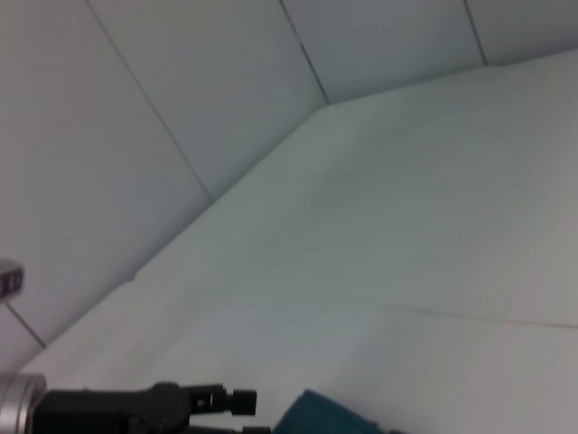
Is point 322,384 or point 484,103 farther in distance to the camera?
point 484,103

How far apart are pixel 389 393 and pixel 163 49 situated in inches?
29.61

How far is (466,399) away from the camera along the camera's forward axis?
385 mm

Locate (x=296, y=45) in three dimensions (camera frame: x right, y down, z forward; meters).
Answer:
(0.005, -0.365, 1.154)

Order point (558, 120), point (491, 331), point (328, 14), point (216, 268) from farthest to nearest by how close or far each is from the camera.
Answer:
point (328, 14), point (216, 268), point (558, 120), point (491, 331)

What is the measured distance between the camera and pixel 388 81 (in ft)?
3.534

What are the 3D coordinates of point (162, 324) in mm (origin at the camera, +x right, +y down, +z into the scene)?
(-170, 134, 706)

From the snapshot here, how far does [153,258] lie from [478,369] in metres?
0.643

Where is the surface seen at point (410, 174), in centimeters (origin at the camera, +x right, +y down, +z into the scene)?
(15.4, -5.9, 72.7)

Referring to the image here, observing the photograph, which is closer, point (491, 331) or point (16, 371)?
point (491, 331)

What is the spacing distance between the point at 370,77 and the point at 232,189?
357mm

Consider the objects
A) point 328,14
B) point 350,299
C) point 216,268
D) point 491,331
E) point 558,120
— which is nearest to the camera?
point 491,331

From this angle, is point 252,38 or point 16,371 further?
point 252,38

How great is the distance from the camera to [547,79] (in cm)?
77.9

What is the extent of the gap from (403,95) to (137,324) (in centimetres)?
62.1

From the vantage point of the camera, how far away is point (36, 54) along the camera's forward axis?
2.689 feet

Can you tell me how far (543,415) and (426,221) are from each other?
11.31 inches

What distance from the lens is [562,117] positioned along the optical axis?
66.4 cm

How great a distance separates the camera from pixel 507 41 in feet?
2.878

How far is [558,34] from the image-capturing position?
82.3 cm

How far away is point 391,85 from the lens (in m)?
1.078

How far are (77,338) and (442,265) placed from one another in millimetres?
540

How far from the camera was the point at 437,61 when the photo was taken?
0.978 meters
